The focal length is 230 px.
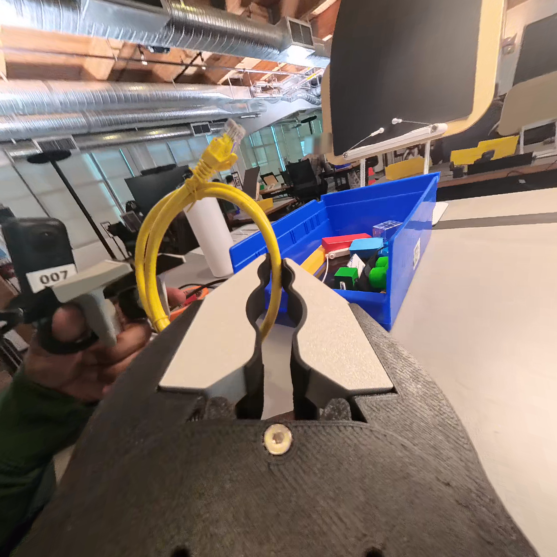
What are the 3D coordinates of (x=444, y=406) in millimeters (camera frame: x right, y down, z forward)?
(43, 33, 61)

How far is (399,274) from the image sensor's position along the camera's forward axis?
0.737 feet

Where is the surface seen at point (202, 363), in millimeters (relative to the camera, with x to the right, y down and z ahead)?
(-23, 26, 70)

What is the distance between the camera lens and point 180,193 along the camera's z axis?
5.88 inches

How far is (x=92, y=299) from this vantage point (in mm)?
169

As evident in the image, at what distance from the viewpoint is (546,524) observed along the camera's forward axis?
10.8cm

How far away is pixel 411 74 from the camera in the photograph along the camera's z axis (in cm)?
45.8

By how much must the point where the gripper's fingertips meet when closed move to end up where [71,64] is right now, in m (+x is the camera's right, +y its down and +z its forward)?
(-3.143, -3.240, 3.397)

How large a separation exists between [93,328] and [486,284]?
38.7 centimetres

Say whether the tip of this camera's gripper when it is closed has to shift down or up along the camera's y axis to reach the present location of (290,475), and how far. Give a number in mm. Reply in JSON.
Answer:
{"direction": "down", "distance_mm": 53}

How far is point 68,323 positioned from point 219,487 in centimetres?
20.2

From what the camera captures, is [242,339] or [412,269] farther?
[412,269]

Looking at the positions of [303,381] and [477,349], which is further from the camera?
[477,349]

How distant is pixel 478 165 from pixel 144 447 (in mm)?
1829

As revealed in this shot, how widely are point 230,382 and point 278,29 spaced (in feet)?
15.89

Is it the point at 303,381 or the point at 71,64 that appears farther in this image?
the point at 71,64

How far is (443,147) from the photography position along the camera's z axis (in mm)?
1777

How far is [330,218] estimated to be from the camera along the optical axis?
19.84 inches

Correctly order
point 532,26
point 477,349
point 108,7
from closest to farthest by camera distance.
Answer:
point 477,349 < point 532,26 < point 108,7

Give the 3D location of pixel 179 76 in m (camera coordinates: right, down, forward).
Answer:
(-1.958, -4.005, 4.631)

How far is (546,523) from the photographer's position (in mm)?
108

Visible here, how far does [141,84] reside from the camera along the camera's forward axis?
161.56 inches

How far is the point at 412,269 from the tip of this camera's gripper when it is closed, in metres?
0.21

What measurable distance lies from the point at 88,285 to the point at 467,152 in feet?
6.82

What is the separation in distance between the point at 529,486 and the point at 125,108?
6.25 meters

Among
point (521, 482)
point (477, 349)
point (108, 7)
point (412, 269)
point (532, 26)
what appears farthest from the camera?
point (108, 7)

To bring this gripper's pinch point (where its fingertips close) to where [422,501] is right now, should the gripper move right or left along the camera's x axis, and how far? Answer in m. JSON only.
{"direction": "right", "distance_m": 0.027}
